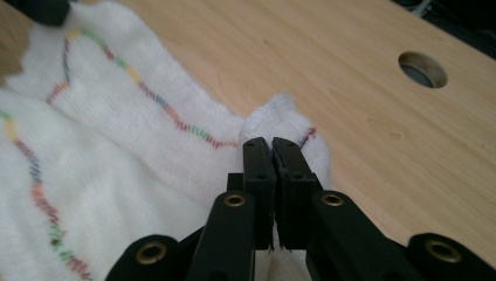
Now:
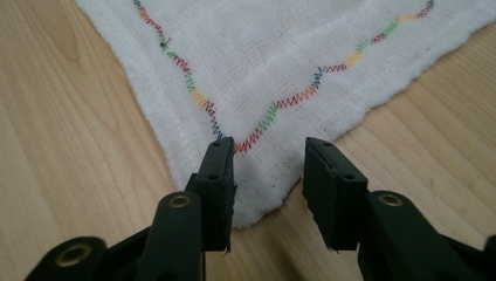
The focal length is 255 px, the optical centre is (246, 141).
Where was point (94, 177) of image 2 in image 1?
out of view
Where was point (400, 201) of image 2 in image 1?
on the gripper
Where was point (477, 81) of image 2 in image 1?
out of view
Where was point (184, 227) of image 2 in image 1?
on the gripper
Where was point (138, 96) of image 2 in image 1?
out of view
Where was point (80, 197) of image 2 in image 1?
out of view
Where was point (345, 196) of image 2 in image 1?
on the gripper
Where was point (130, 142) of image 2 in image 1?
out of view
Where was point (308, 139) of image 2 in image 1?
on the gripper
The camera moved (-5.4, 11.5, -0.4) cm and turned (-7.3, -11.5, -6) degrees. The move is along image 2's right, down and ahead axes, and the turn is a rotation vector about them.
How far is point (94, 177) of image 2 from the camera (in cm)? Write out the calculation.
Same point in image 1: out of view, so can't triangulate
Estimated depth: about 11.2 cm
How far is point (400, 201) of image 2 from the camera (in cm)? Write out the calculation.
Same point in image 1: it moves with the camera, so can't triangulate
Estimated depth: about 6.6 cm
